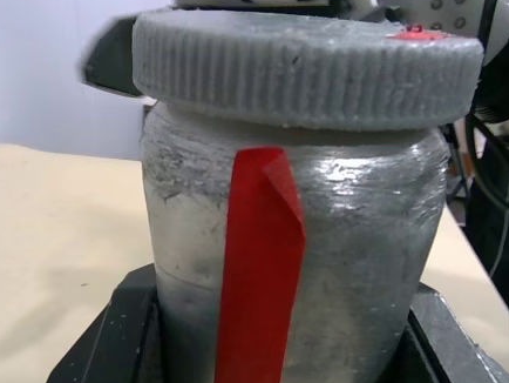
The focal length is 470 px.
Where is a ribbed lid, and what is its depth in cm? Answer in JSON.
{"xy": [307, 62], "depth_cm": 5.4}
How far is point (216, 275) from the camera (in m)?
0.062
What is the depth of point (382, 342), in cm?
6.7
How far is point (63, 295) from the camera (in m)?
0.396
